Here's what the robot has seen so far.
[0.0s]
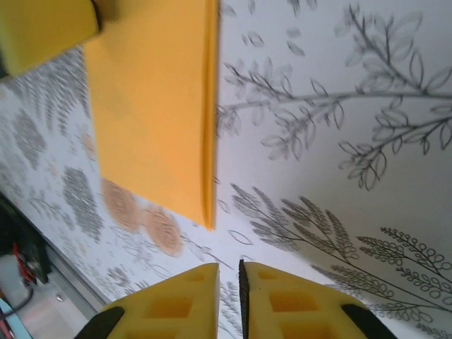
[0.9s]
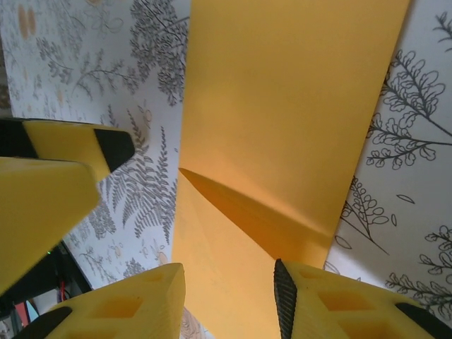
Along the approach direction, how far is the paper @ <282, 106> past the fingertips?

About 38 millimetres

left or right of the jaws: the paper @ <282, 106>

Right

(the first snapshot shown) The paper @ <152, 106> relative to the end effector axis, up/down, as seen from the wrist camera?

Up by 44 millimetres

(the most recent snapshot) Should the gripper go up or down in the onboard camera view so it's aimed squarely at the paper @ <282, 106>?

Up

